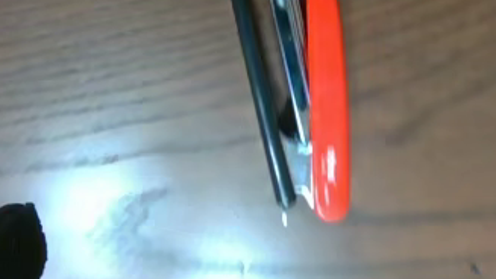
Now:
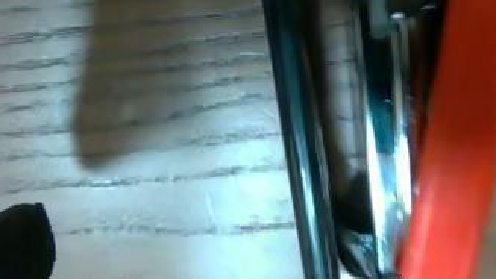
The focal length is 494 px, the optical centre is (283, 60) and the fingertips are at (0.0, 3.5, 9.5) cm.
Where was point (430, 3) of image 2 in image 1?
out of view
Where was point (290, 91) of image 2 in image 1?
[244, 40]
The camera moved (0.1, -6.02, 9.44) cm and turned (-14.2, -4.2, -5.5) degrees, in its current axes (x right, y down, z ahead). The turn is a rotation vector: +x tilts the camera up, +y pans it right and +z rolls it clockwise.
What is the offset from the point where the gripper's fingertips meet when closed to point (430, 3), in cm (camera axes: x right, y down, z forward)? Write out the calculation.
Match in image 1: out of view, so can't triangulate
Depth by eye ≈ 8.1 cm
Right of the camera = (x − centre x) × depth / focal length = (430 − 283) × 8.1 / 494 = 2.4 cm
Down from the camera = (y − centre y) × depth / focal length = (3 − 60) × 8.1 / 494 = -0.9 cm
Offset = (right, down, depth) − fingertips = (2.4, -0.9, 8.1) − (0.0, 3.5, 9.5) = (2.4, -4.4, -1.4) cm
Between the fingers? no
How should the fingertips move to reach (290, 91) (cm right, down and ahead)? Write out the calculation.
Match in image 1: (244, 40)
Lens distortion: small
Corrected for the turn = (244, 40) rotated by (14.2, 4.2, 5.5) degrees = (288, -88)
Parallax in y = -88 − 91 = -179 px
Pixels from centre = -88 − 60 = -148 px
Depth = (focal length × move down − pixels from centre × move ahead) / parallax = (494 × (-6.02) − (-148) × 9.44) / (-179) = (-2973.88 − (-1397.12)) / (-179) = -1576.76 / (-179) = 8.8 cm
Right of the camera = (x − centre x) × depth / focal length = (290 − 283) × 8.8 / 494 = 0.1 cm
Down from the camera = (y − centre y) × depth / focal length = (91 − 60) × 8.8 / 494 = 0.6 cm
Offset = (right, down, depth) − fingertips = (0.1, 0.6, 8.8) − (0.0, 3.5, 9.5) = (0.1, -2.9, -0.7) cm
Between the fingers? no
